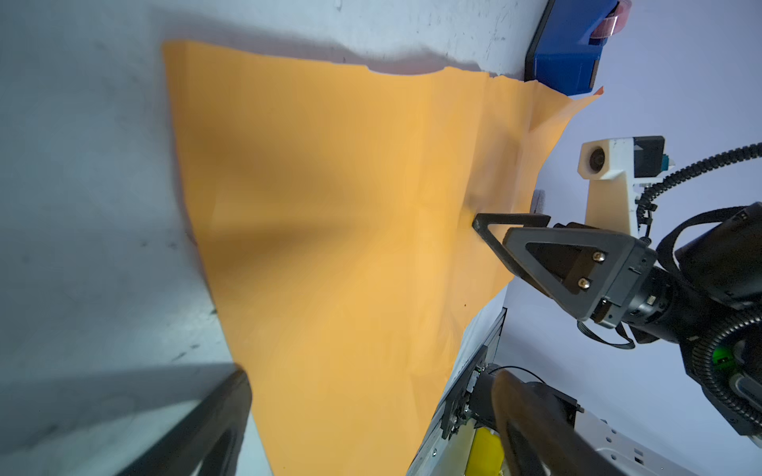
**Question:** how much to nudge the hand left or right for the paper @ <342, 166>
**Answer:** left: 1.1 cm

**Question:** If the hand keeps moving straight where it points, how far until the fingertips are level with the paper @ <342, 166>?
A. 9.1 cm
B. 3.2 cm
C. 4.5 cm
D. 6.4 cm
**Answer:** C. 4.5 cm

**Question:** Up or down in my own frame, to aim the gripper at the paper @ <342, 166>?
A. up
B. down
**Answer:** A. up

